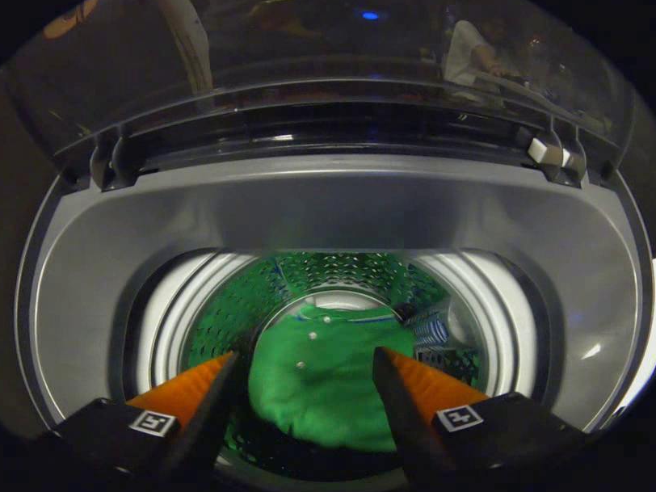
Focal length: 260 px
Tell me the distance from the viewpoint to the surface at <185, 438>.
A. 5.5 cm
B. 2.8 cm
A.
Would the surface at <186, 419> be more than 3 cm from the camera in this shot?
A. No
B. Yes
B.
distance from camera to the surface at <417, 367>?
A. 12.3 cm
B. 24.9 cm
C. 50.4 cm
A.
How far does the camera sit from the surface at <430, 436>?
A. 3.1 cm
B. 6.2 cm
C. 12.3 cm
B.
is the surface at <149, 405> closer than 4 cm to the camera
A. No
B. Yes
A.
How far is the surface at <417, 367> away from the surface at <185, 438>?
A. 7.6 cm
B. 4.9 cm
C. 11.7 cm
C.
